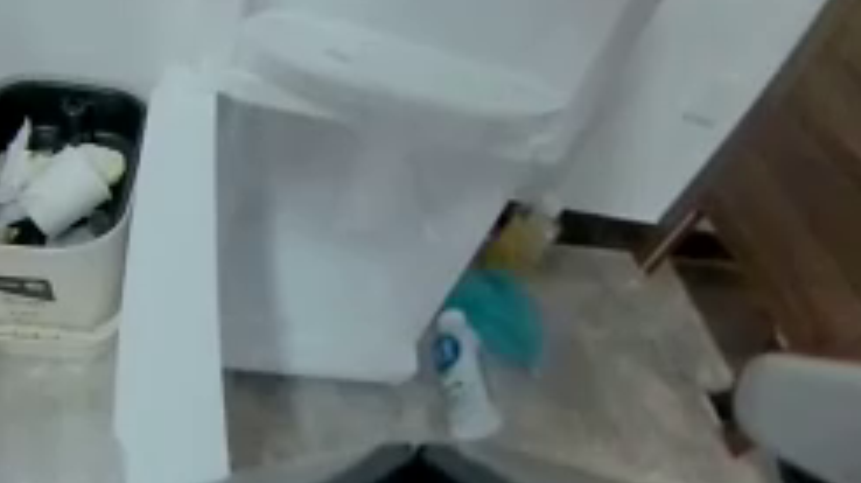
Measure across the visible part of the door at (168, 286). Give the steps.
True span ≈ 4.3 cm
Edge pixels: (122, 288), (216, 284)
Apparent span = √((216 − 122)² + (288 − 284)²) = 94 px
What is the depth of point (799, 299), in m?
0.68
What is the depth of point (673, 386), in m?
0.80
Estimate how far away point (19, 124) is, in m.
0.55
